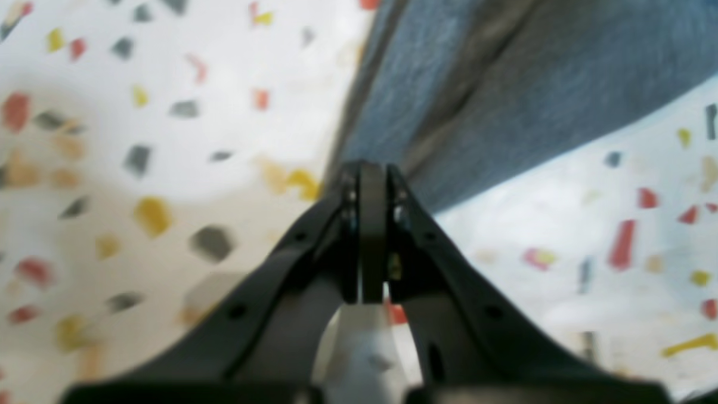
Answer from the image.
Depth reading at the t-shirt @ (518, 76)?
about 117 mm

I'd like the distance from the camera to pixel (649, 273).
about 124 mm

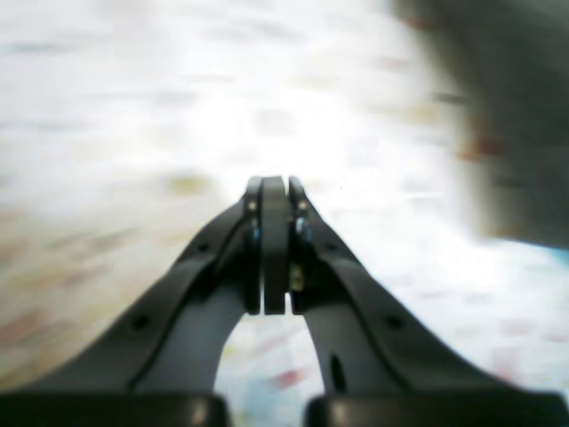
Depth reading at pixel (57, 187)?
about 150 mm

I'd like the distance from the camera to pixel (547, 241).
about 153 mm

